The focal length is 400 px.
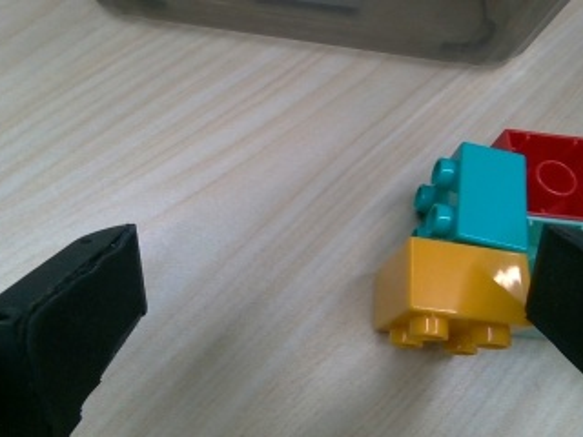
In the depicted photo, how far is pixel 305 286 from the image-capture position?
0.127 m

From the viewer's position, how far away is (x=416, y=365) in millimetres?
118

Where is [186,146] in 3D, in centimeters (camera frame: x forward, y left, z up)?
(14.7, 3.9, 2.7)

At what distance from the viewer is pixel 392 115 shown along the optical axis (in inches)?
6.23

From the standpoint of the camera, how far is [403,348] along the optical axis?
0.120 metres

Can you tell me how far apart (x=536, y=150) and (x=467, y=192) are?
43 millimetres

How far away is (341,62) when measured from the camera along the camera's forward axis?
169 mm

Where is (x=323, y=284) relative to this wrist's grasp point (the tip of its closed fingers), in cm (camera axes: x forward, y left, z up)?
(1.4, 0.2, -1.4)

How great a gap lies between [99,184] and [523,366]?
15.1 cm

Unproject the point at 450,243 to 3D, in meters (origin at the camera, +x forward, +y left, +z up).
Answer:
(0.105, -0.043, -0.007)

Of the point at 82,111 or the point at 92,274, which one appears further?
the point at 82,111

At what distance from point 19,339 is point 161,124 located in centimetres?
10.9

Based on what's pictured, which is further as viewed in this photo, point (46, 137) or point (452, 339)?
point (46, 137)

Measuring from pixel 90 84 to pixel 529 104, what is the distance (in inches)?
7.11

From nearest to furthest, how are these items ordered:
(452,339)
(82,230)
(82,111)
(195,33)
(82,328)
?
(82,328), (452,339), (82,230), (82,111), (195,33)

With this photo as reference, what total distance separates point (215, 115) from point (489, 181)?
0.100m

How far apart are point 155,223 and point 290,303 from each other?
5.3cm

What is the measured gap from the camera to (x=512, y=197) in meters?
0.108

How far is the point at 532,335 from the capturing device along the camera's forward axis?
0.119 metres

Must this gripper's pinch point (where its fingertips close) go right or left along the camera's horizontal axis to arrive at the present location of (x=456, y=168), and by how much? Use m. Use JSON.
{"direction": "right", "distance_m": 0.036}

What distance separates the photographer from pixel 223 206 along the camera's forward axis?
0.138 metres

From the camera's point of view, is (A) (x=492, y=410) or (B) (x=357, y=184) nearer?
(A) (x=492, y=410)

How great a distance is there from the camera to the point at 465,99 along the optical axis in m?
0.164

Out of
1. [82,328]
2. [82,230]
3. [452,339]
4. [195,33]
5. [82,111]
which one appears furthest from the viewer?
[195,33]

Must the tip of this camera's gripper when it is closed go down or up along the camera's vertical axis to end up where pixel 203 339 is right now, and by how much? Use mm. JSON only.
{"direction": "down", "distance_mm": 29}

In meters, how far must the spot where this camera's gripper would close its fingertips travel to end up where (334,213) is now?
0.027

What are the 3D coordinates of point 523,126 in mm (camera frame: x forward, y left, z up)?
(159, -95, 38)
